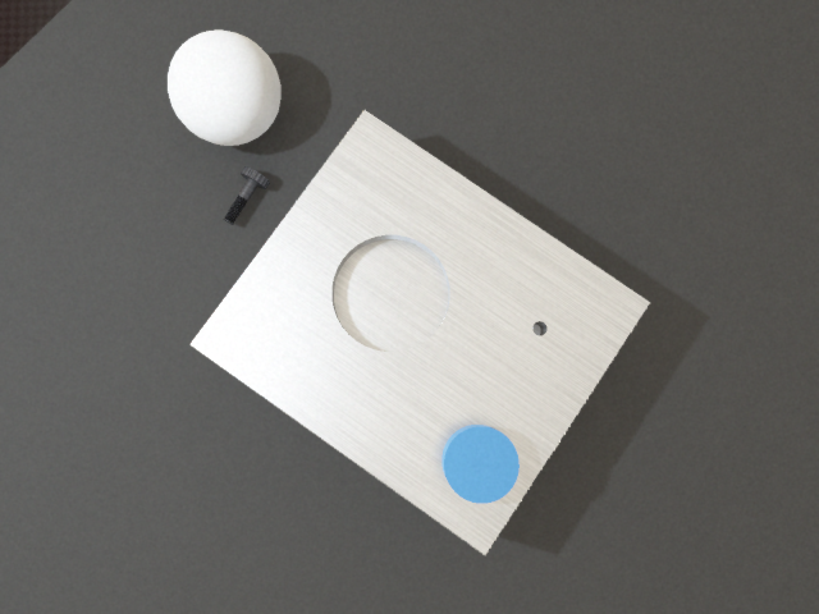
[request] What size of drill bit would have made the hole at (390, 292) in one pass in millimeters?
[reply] 50 mm
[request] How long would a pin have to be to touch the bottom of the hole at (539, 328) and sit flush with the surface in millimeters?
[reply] 12 mm
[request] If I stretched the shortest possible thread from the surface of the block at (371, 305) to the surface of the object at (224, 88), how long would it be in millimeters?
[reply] 41 mm
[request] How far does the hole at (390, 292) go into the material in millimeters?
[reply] 8 mm
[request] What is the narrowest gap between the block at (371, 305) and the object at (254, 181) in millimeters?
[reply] 29 mm
